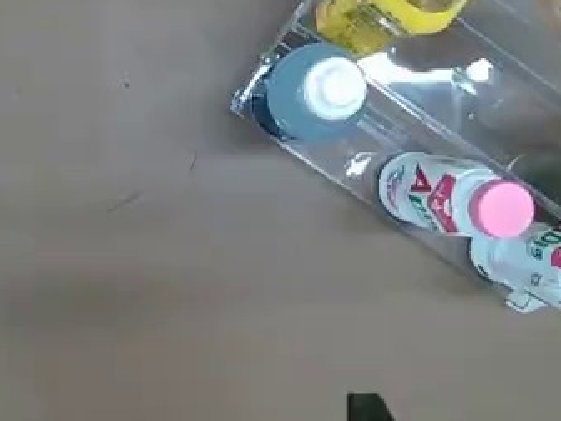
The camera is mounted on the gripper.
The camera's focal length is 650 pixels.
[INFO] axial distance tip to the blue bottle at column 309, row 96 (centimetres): 26.4
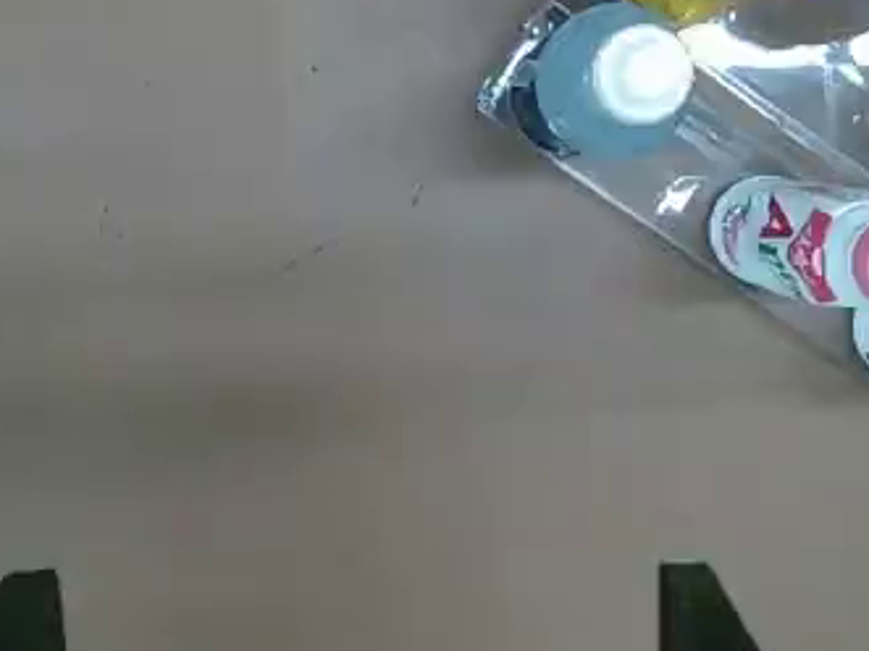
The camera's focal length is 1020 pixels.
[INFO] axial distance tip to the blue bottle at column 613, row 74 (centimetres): 26.3
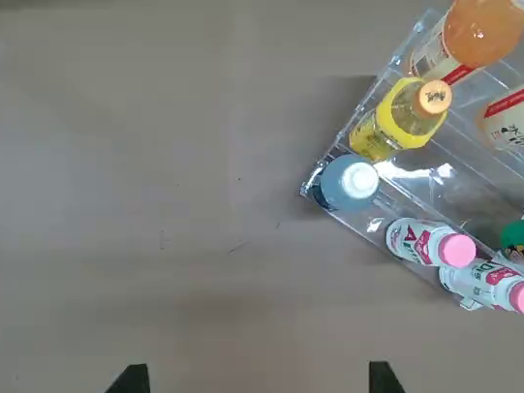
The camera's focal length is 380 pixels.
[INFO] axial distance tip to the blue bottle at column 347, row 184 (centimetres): 26.2
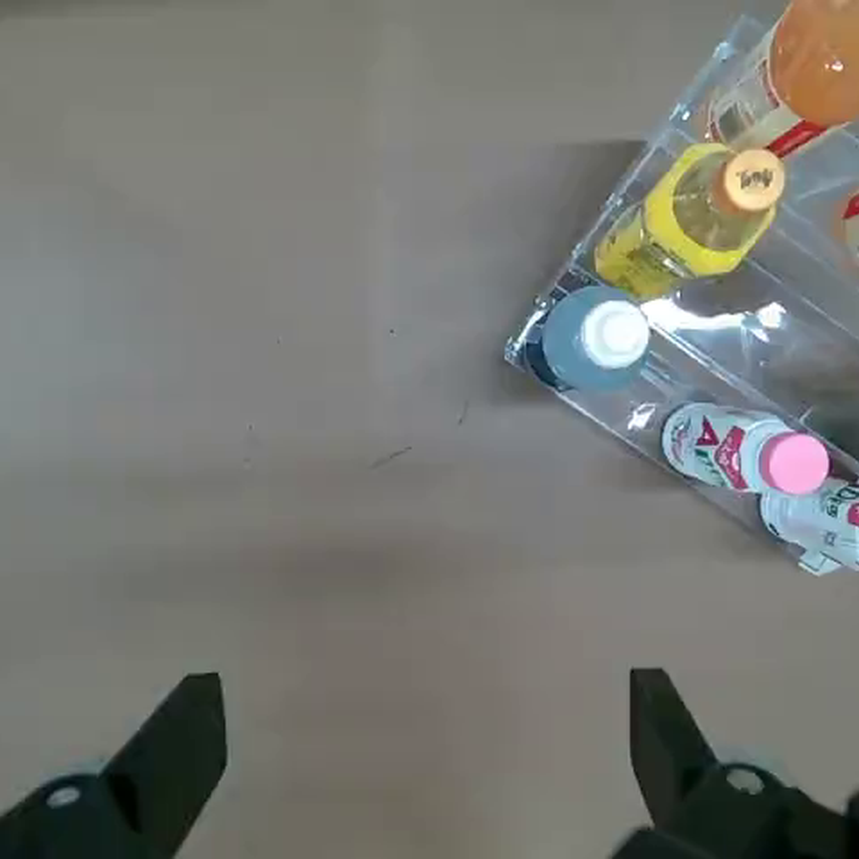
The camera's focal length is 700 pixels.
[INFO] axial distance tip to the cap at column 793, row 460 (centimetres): 28.3
